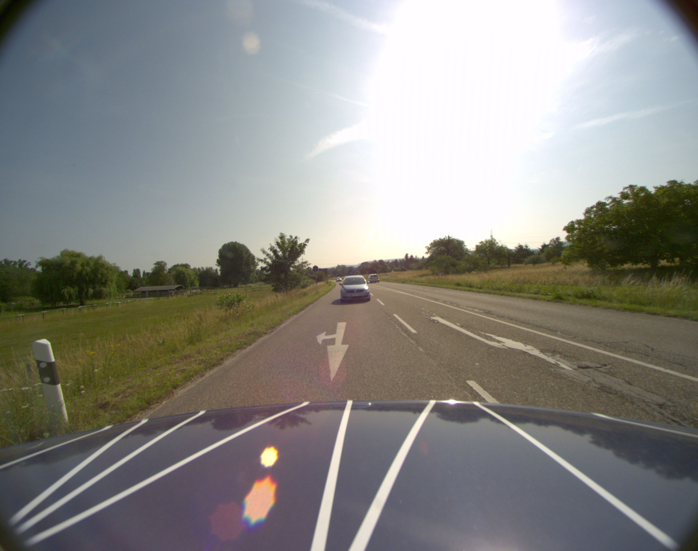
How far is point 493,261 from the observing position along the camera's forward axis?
6847 centimetres

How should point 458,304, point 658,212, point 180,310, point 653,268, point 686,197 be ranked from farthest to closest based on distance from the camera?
1. point 180,310
2. point 653,268
3. point 658,212
4. point 686,197
5. point 458,304

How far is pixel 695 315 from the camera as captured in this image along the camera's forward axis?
24.1 feet

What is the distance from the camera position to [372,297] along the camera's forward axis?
17.5 metres

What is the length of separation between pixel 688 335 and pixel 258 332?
10.5 meters

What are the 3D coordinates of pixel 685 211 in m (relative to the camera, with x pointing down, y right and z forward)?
(-4.86, 24.29, 17.75)

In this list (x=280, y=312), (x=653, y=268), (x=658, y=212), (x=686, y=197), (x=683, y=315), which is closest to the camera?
(x=683, y=315)

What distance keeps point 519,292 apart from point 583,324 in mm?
9130

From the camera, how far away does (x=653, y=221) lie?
20.1 metres

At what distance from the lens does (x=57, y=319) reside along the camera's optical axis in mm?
32372

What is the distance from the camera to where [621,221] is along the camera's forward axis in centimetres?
2050

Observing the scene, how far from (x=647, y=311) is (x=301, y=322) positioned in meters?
11.9

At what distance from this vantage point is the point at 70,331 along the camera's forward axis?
20.8m

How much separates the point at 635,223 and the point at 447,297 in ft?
54.8

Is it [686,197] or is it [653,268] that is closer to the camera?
[686,197]

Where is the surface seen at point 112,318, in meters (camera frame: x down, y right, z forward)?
(5.10, -30.19, 31.07)

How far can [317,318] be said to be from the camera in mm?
10246

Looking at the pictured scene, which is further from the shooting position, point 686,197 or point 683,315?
point 686,197

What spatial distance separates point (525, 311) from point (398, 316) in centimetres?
464

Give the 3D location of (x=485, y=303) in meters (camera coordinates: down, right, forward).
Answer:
(1.22, 6.47, 11.70)

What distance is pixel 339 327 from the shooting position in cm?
809

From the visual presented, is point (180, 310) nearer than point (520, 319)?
No

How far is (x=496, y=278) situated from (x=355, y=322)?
25.0 m
